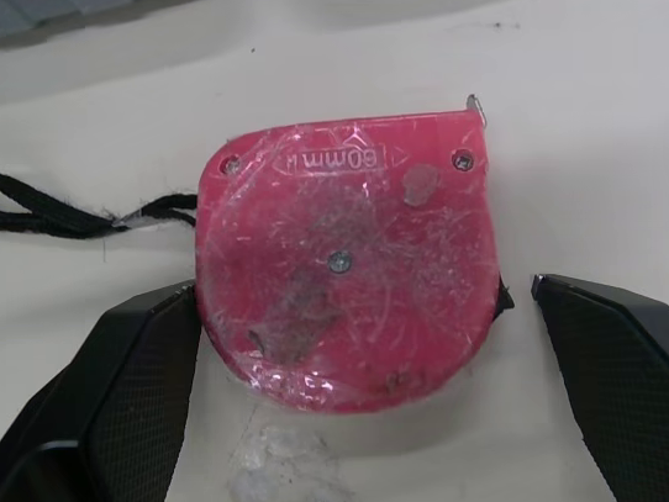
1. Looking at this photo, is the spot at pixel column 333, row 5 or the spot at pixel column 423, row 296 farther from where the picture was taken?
The spot at pixel column 333, row 5 is the farther one.
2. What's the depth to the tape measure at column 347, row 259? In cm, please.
8.9 cm, roughly.
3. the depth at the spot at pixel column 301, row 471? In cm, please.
Looks like 9.8 cm.
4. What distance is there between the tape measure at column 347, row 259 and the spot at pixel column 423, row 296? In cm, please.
Around 1.5 cm.
